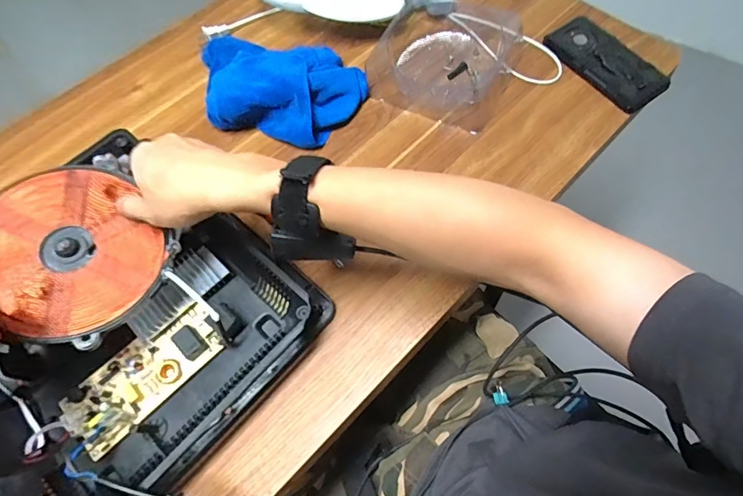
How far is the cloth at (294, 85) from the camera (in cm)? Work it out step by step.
Edge pixels: (208, 75), (368, 95)
Actual size ≈ 20.6 cm
Size in pixels = √((368 - 208)² + (95 - 75)²) = 161 px
Focal length ≈ 450 px
Distance = focal length · actual size / size in pixels = 450 · 20.6 / 161 = 57.6 cm
